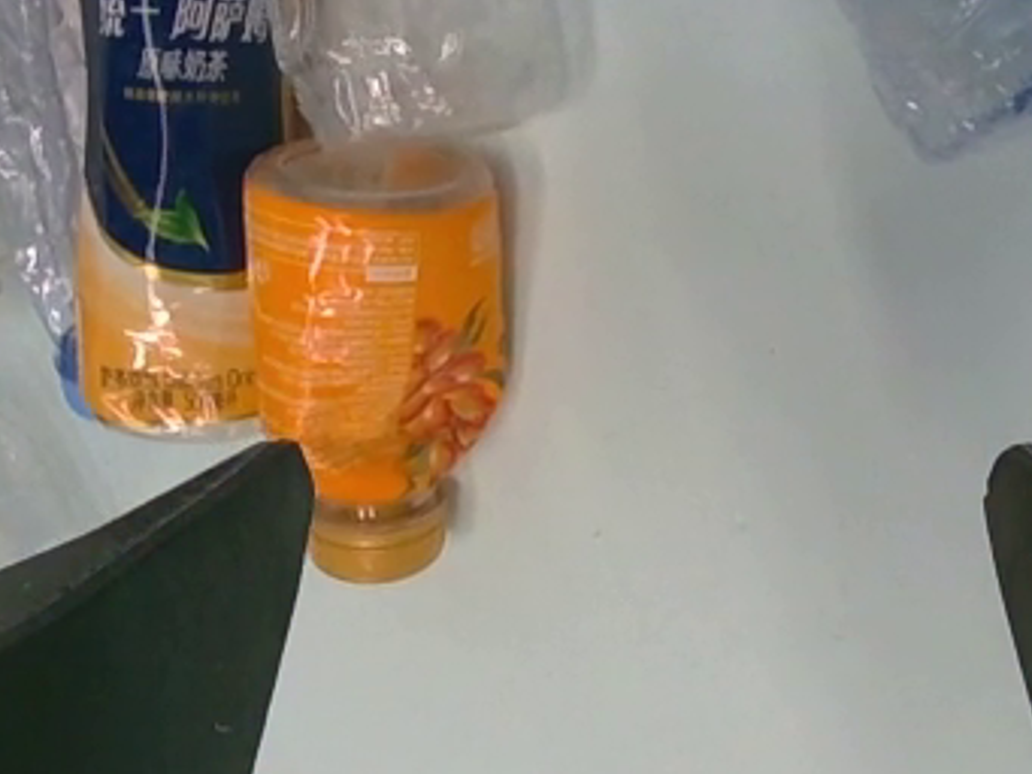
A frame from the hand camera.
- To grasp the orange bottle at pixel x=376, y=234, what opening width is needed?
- about 6.4 centimetres
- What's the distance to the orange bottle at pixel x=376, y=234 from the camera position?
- about 28.1 centimetres
